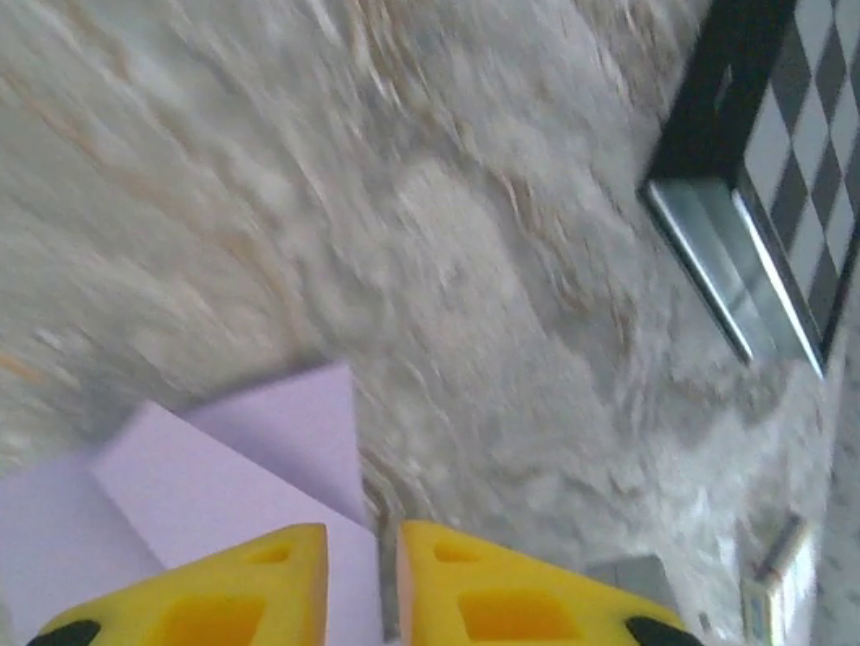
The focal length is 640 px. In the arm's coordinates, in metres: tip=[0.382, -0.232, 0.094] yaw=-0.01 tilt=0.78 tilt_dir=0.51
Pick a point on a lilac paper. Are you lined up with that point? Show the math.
Lilac paper: pixel (189, 494)
Spot straight below the gripper: (147, 440)
Error right in the picture ≈ 0.009 m
Error up in the picture ≈ -0.015 m
Picture right, in the arm's axes = (cos(yaw), sin(yaw)) = (cos(-0.01), sin(-0.01)) = (1.000, -0.010)
Picture up, in the arm's axes = (-sin(yaw), cos(yaw)) = (0.010, 1.000)
Move = error right × picture right + error up × picture up = 0.009 × (1.000, -0.010) + (-0.015) × (0.010, 1.000) = (0.009, -0.015) m
Goal = tip + move = (0.382, -0.232) + (0.009, -0.015) = (0.391, -0.247) m
Length of the move = √(0.009² + (-0.015)²) = 0.017 m
Lined up (within 0.02 m)? 0.017 < 0.02, so yes
